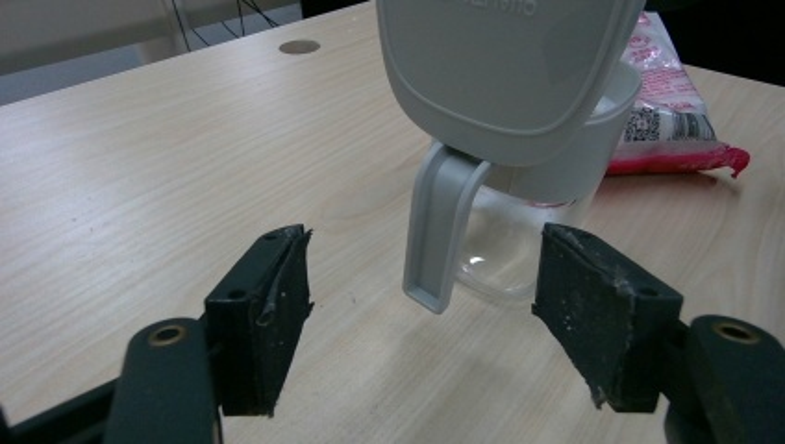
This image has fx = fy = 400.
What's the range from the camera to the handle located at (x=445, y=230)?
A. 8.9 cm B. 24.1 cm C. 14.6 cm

C

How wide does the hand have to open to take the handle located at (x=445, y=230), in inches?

0.8 in

